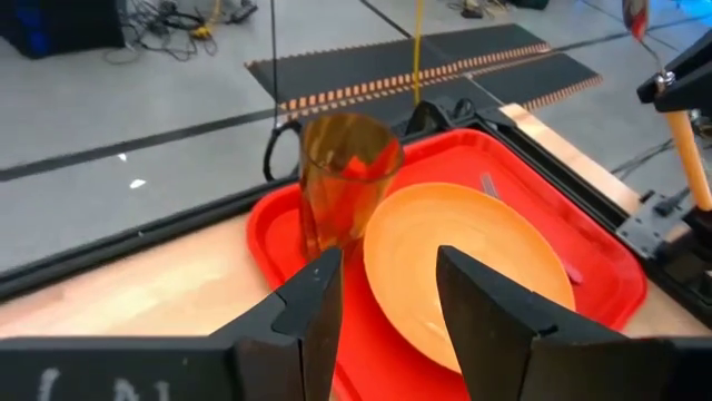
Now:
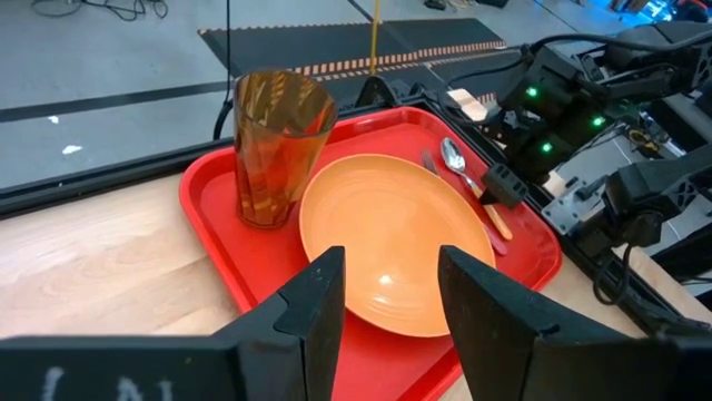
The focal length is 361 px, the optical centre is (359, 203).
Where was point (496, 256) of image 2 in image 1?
[572, 285]
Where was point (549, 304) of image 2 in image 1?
on the gripper
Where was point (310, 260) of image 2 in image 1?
[379, 299]
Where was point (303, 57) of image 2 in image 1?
[345, 79]
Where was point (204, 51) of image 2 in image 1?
[251, 83]
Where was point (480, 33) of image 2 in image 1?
[521, 38]
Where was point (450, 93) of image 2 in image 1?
[502, 109]
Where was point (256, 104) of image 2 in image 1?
[320, 147]
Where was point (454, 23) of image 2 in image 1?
[493, 31]
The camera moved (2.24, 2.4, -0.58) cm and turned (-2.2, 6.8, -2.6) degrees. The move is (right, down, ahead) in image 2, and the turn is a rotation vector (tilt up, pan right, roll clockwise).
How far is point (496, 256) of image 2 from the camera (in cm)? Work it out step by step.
Same point in image 1: (572, 285)
Lens distortion: small
Corrected for the turn = (572, 285) rotated by (2.2, -6.8, 2.6) degrees = (513, 274)
Parallax in y = 274 - 256 = 18 px
Pixels from centre = 274 - 203 = 71 px
Depth = (focal length · move down - pixels from centre · move ahead) / parallax = (361 · 2.4 - 71 · (-0.58)) / 18 = (866.4 - (-41.18)) / 18 = 907.58 / 18 = 50.4 cm
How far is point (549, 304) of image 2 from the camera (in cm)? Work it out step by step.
Same point in image 1: it moves with the camera, so can't triangulate
Depth ≈ 6.9 cm
